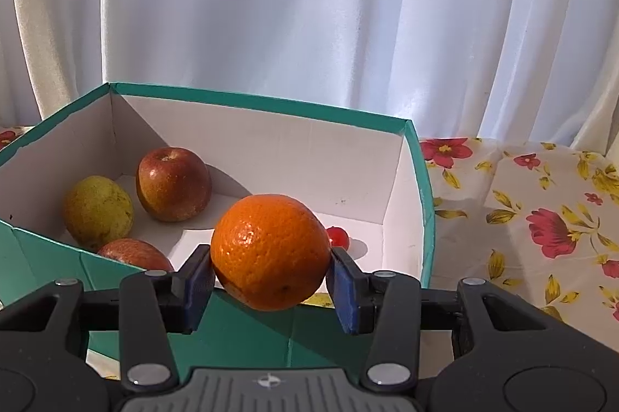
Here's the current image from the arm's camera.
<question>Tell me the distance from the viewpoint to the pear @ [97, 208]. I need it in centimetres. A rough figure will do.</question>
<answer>30 cm.</answer>
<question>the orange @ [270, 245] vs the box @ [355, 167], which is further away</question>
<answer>The box.</answer>
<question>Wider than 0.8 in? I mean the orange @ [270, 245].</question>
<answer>Yes.</answer>
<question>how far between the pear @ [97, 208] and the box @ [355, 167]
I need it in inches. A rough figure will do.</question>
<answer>9 in.</answer>
